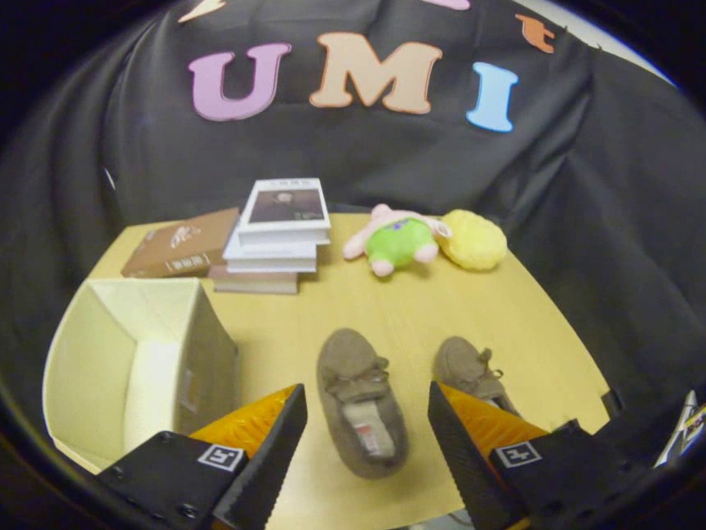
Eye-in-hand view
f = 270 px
> I'd like the distance from the camera to the surface at <223, 395>. Use a full sentence.
Measured from the camera, the surface at <223, 395> is 9.9 inches away.
> Compared with the surface at <249, 107>, is the surface at <313, 275> farther from the camera? Return a boolean.
false
> The surface at <492, 287> from the surface at <313, 275>, distance? Use a full sentence.
As the crow flies, the surface at <492, 287> to the surface at <313, 275> is 15.1 inches.
> I'd like to know which is nearer the camera: the surface at <492, 287> or the surface at <262, 110>. Use a full sentence.
In the comparison between the surface at <492, 287> and the surface at <262, 110>, the closer to the camera is the surface at <492, 287>.
> Along the viewing direction, how far away is the surface at <209, 126>? Use a full sentence.
Along the camera's viewing axis, the surface at <209, 126> is 24.7 inches out.
> Estimate the distance that separates the surface at <249, 107> and the surface at <262, 110>. Reply in plain English.
Straight-line distance, the surface at <249, 107> to the surface at <262, 110>: 1.8 inches.
> i need the depth for the surface at <319, 269>
Use a full sentence.
The distance between the lens and the surface at <319, 269> is 21.3 inches.
